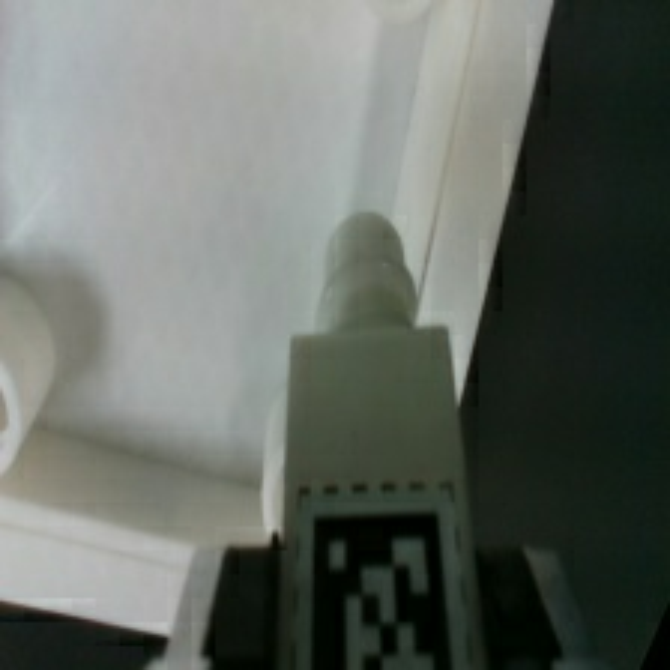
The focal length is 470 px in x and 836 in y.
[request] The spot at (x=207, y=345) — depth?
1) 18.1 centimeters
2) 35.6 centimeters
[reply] 1)
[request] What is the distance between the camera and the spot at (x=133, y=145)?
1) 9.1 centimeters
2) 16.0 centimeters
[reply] 2)
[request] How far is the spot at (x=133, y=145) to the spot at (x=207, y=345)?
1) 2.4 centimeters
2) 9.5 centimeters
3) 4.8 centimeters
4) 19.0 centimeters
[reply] 3)
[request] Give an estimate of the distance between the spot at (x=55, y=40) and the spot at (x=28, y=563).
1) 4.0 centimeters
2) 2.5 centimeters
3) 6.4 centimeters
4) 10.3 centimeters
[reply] 4)
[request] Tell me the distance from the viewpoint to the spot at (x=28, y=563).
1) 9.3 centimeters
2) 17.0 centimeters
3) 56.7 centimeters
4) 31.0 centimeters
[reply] 2)
